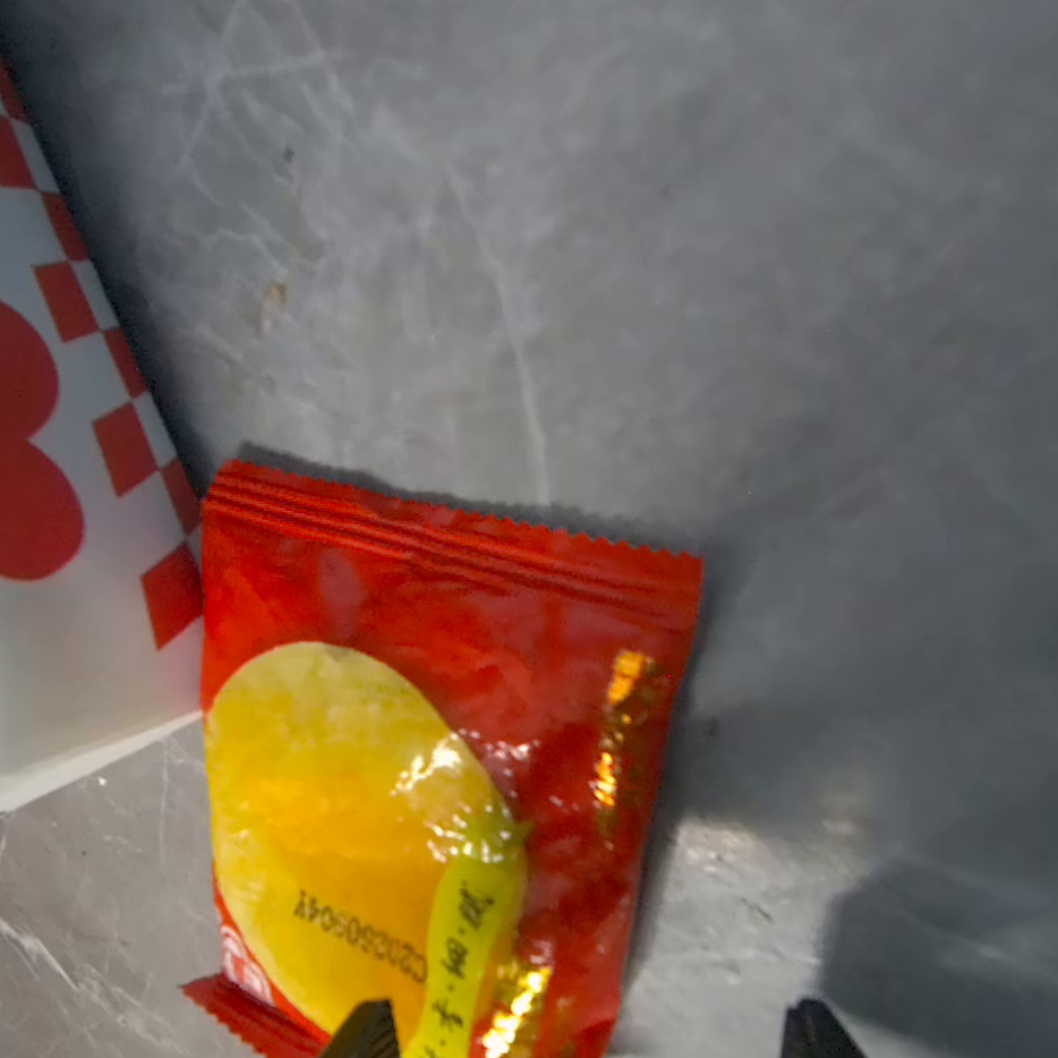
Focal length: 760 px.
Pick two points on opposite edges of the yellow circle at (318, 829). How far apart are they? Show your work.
Actual size ~ 5.9 cm
Endpoints: (206, 752), (512, 961)
Apparent size = sqrt((512 - 206)**2 + (961 - 752)**2) = 371 px
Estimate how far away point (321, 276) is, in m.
0.113
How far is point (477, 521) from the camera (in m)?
0.107
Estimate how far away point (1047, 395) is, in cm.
7.3
